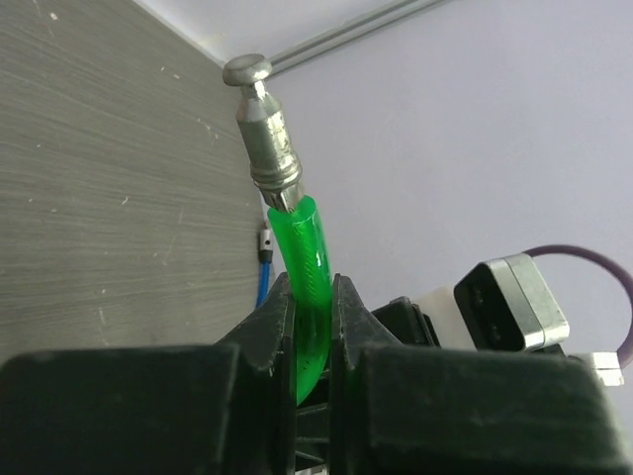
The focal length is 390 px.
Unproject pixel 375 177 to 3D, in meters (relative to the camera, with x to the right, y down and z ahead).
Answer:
(0.111, -0.116, 0.736)

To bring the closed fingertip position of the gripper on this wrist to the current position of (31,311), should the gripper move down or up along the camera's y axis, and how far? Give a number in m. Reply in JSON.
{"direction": "down", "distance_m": 0.045}

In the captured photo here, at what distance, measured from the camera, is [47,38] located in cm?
40.7

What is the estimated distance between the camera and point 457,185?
682mm

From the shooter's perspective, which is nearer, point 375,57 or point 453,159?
point 453,159

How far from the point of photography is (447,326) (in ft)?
0.703

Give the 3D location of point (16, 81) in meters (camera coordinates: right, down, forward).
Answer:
(-0.285, -0.149, 0.364)

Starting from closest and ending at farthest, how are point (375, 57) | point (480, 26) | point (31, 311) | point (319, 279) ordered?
1. point (319, 279)
2. point (31, 311)
3. point (480, 26)
4. point (375, 57)

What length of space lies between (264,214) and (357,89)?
0.998 ft

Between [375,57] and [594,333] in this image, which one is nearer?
[594,333]

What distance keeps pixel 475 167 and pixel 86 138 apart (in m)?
0.585

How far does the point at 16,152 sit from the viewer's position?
13.71 inches

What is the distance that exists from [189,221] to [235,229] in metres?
0.115

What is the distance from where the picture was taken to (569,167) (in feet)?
2.034

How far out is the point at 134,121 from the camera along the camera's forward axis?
1.620ft

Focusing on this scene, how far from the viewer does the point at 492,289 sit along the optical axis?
0.181 metres

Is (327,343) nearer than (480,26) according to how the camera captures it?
Yes

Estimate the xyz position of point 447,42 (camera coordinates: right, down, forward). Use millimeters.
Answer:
(238, -358, 699)

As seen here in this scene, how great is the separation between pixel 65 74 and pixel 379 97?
20.38 inches

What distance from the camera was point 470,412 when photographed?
0.032m

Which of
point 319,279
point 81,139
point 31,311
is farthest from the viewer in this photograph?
point 81,139

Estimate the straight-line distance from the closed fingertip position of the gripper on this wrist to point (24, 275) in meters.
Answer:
0.307

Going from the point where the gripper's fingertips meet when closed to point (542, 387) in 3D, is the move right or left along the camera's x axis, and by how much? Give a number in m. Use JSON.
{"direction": "right", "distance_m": 0.022}

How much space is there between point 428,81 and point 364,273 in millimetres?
373

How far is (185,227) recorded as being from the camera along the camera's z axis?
0.536 m

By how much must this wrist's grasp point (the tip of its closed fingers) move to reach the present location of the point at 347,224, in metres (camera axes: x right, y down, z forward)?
(0.062, -0.046, 0.602)

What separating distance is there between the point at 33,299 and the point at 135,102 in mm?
290
